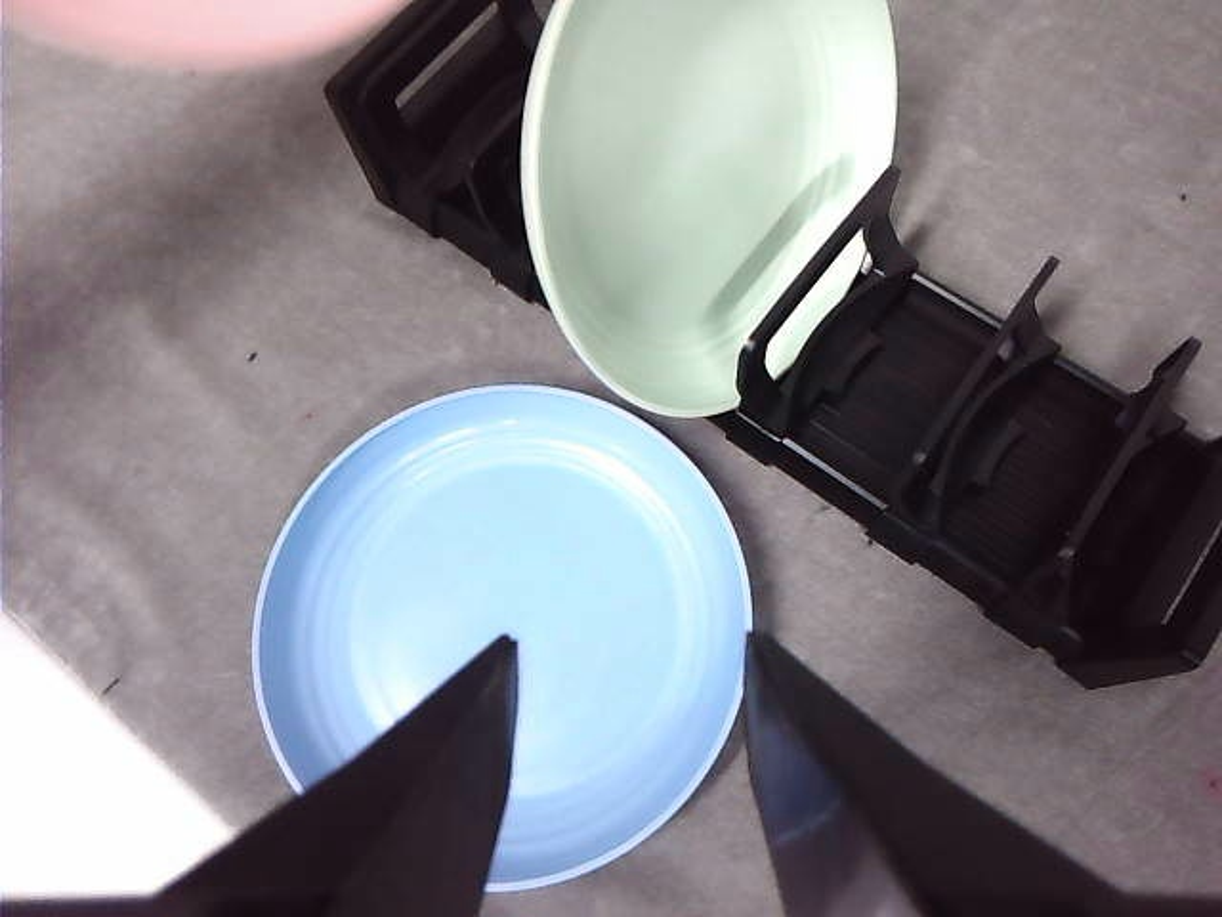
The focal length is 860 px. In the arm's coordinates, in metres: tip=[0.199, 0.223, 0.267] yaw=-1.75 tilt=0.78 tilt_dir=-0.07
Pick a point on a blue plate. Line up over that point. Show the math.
Blue plate: pixel (506, 619)
Going straight down, the gripper lands at: (682, 763)
Error right in the picture: about -0.074 m
Error up in the picture: about 0.058 m
Picture right, in the arm's axes = (cos(yaw), sin(yaw)) = (cos(-1.75), sin(-1.75)) = (-0.178, -0.984)
Picture up, in the arm's axes = (-sin(yaw), cos(yaw)) = (0.984, -0.178)
Move = error right * picture right + error up * picture up = -0.074 * (-0.178, -0.984) + 0.058 * (0.984, -0.178) = (0.070, 0.062) m
Target = tip + move = (0.199, 0.223) + (0.070, 0.062) = (0.269, 0.285) m
Distance to move = sqrt(0.070^2 + 0.062^2) = 0.094 m
Lined up before moving (within 0.02 m)? 0.094 >= 0.02, so no
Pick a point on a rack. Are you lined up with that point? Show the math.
Rack: pixel (993, 480)
Going straight down, the gripper lands at: (682, 763)
Error right in the picture: about 0.136 m
Error up in the picture: about 0.117 m
Picture right, in the arm's axes = (cos(yaw), sin(yaw)) = (cos(-1.75), sin(-1.75)) = (-0.178, -0.984)
Picture up, in the arm's axes = (-sin(yaw), cos(yaw)) = (0.984, -0.178)
Move = error right * picture right + error up * picture up = 0.136 * (-0.178, -0.984) + 0.117 * (0.984, -0.178) = (0.091, -0.155) m
Target = tip + move = (0.199, 0.223) + (0.091, -0.155) = (0.290, 0.068) m
Distance to move = sqrt(0.091^2 + (-0.155)^2) = 0.180 m
Lined up (within 0.02 m)? 0.180 >= 0.02, so no
